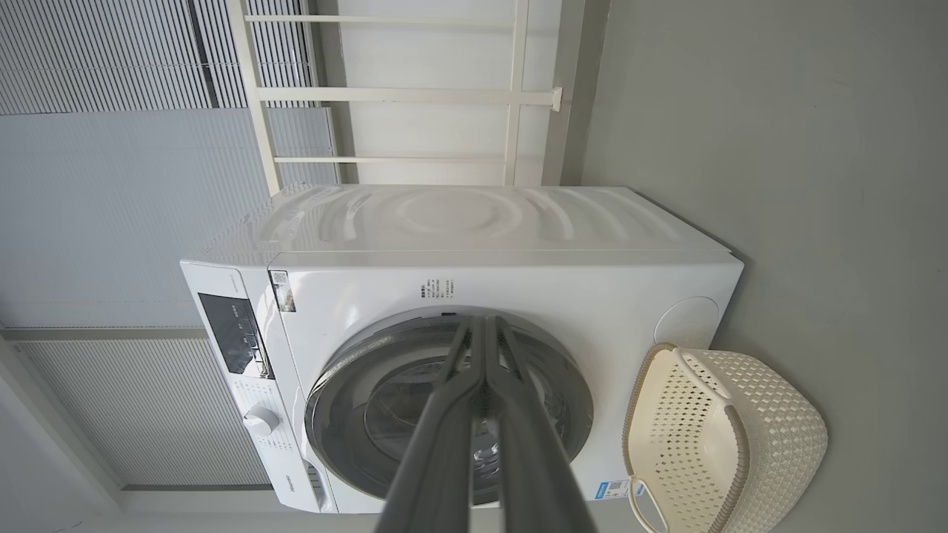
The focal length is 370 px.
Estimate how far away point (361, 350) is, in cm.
47.0
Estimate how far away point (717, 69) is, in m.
0.558
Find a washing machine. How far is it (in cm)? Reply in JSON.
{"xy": [341, 282], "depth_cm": 46.7}
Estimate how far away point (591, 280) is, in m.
0.484
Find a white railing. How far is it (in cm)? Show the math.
Position in the image: (512, 97)
Edge pixels: (247, 97), (521, 87)
Span in pixels = √((521 − 247)² + (97 − 87)²) = 274 px
Actual span ≈ 77.7 cm
Depth = focal length × actual span / span in pixels = 370 × 77.7 / 274 = 104.9 cm
